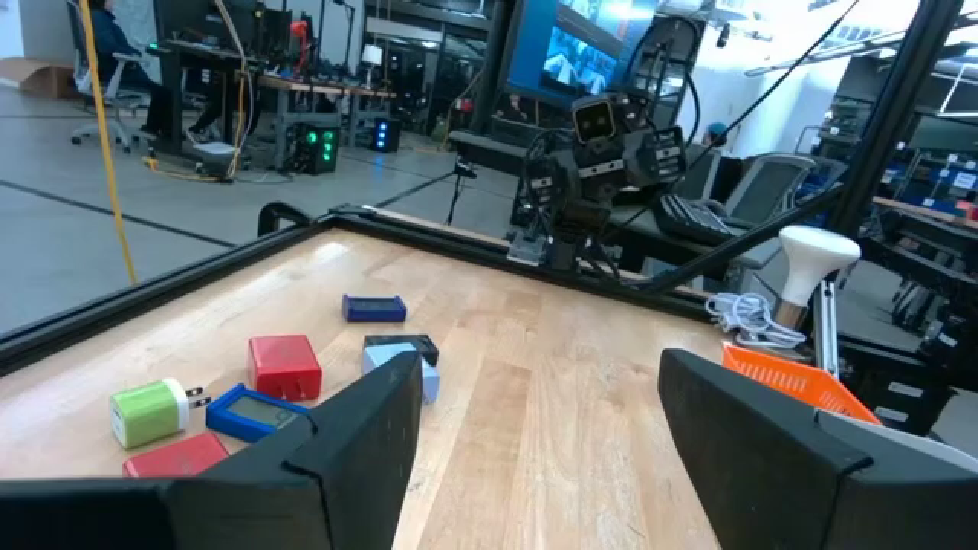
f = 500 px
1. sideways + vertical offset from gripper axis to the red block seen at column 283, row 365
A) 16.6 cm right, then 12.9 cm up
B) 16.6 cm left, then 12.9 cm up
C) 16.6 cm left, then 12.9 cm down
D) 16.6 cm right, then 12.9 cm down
C) 16.6 cm left, then 12.9 cm down
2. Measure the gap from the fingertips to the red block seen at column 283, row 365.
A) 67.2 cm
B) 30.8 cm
B) 30.8 cm
